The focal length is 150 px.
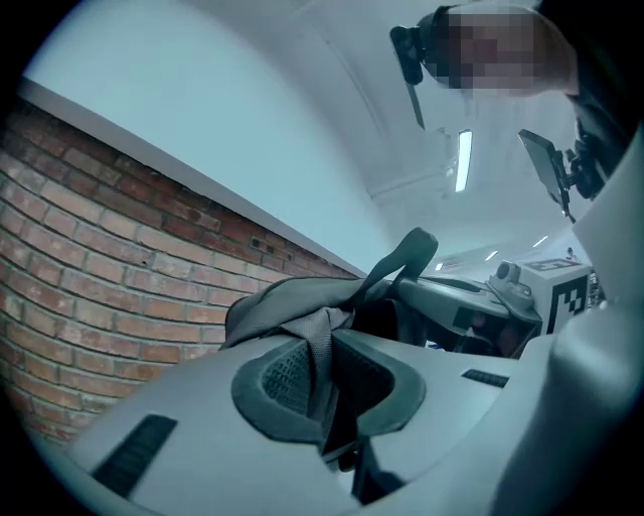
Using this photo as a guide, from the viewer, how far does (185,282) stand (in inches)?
13.95

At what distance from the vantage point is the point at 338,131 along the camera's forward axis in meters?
1.647

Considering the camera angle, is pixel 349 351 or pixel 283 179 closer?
pixel 349 351

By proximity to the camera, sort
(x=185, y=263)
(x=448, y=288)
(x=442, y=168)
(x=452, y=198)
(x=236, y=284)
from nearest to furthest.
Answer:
(x=448, y=288), (x=185, y=263), (x=236, y=284), (x=442, y=168), (x=452, y=198)

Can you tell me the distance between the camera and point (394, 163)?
2046 mm

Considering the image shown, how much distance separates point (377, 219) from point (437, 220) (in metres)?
1.927

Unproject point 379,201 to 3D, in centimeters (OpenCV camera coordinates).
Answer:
(107.1, -103.7, 265.2)

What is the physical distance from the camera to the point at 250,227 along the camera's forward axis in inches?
23.17

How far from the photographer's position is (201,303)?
38.0cm

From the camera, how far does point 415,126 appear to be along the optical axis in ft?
4.637

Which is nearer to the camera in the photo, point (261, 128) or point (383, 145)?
point (261, 128)

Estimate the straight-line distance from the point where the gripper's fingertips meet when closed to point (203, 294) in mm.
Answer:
473

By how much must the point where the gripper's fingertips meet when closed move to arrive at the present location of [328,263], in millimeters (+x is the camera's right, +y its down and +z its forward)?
(33, -4, 930)

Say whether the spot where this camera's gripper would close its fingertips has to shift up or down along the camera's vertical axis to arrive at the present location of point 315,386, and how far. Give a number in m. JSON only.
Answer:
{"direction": "down", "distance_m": 0.038}

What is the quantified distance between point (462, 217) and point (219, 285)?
417.6 centimetres

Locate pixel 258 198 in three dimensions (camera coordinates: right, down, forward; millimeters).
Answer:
(-219, -199, 476)

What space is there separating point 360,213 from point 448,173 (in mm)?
1843

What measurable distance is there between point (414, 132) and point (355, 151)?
855 millimetres

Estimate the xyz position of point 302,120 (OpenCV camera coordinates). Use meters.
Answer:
(-0.153, -1.034, 0.923)

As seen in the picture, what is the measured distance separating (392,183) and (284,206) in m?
2.219

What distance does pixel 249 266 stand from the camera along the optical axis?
0.552 meters

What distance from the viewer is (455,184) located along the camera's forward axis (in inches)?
82.46

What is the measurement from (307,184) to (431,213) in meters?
3.315

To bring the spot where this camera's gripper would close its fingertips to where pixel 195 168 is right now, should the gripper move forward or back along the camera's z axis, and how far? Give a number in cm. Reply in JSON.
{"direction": "forward", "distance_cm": 19.6}

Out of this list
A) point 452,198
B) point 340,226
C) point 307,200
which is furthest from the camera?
point 452,198

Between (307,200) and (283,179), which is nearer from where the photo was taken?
(283,179)

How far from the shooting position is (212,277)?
0.428 metres
